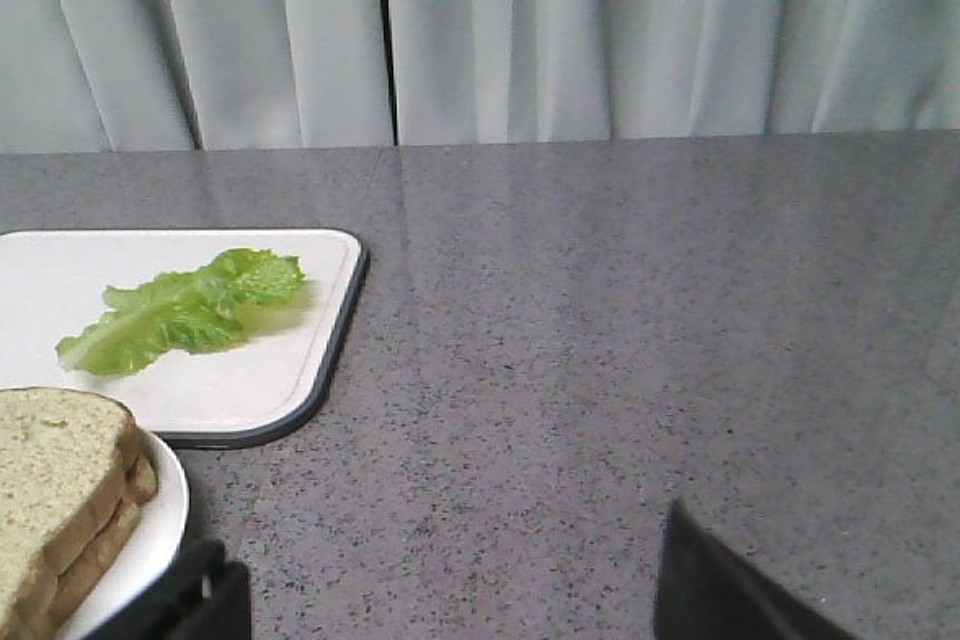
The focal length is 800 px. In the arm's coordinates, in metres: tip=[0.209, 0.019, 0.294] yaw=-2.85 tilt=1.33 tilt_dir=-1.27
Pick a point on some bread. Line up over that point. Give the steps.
Bread: pixel (22, 469)
Where the gripper would land: below the image
Offset right in the image ≈ -0.196 m
Offset up in the image ≈ 0.193 m
Image right, in the arm's axes = (cos(yaw), sin(yaw)) = (cos(-2.85), sin(-2.85)) = (-0.958, -0.287)
Image up, in the arm's axes = (-sin(yaw), cos(yaw)) = (0.287, -0.958)
Move = offset right × image right + offset up × image up = -0.196 × (-0.958, -0.287) + 0.193 × (0.287, -0.958) = (0.243, -0.129) m
Goal = tip + move = (0.209, 0.019) + (0.243, -0.129) = (0.452, -0.110) m
Length of the move = √(0.243² + (-0.129)²) = 0.275 m
Already lined up (within 0.02 m)? 0.275 ≥ 0.02, so no
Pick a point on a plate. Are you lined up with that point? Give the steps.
Plate: pixel (152, 546)
Where the gripper would land: below the image
Offset right in the image ≈ -0.143 m
Offset up in the image ≈ 0.177 m
Image right, in the arm's axes = (cos(yaw), sin(yaw)) = (cos(-2.85), sin(-2.85)) = (-0.958, -0.287)
Image up, in the arm's axes = (-sin(yaw), cos(yaw)) = (0.287, -0.958)
Move = offset right × image right + offset up × image up = -0.143 × (-0.958, -0.287) + 0.177 × (0.287, -0.958) = (0.188, -0.129) m
Goal = tip + move = (0.209, 0.019) + (0.188, -0.129) = (0.397, -0.110) m
Length of the move = √(0.188² + (-0.129)²) = 0.228 m
Lined up (within 0.02 m)? 0.228 ≥ 0.02, so no
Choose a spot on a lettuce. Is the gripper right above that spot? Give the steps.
Lettuce: pixel (200, 311)
Where the gripper would land: below the image
Offset right in the image ≈ -0.161 m
Offset up in the image ≈ 0.358 m
Image right, in the arm's axes = (cos(yaw), sin(yaw)) = (cos(-2.85), sin(-2.85)) = (-0.958, -0.287)
Image up, in the arm's axes = (-sin(yaw), cos(yaw)) = (0.287, -0.958)
Move = offset right × image right + offset up × image up = -0.161 × (-0.958, -0.287) + 0.358 × (0.287, -0.958) = (0.257, -0.297) m
Goal = tip + move = (0.209, 0.019) + (0.257, -0.297) = (0.466, -0.278) m
Length of the move = √(0.257² + (-0.297)²) = 0.393 m
Lined up (within 0.02 m)? 0.393 ≥ 0.02, so no
